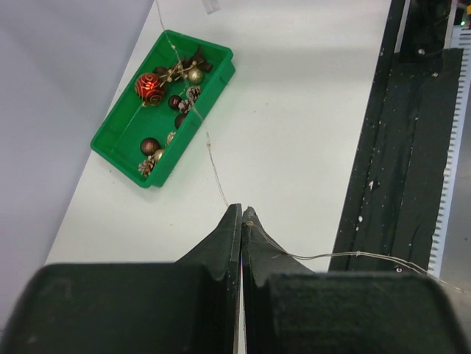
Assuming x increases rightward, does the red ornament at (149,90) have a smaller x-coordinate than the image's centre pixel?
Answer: Yes
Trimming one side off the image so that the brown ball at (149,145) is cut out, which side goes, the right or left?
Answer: Left
